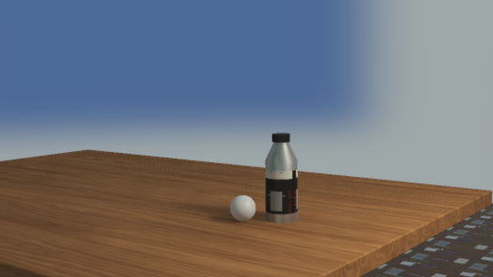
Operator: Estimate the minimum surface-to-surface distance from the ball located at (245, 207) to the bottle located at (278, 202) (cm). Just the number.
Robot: 1.7
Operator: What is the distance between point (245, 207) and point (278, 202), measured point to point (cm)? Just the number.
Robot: 5.5
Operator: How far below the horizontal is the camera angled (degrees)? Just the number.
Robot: 6
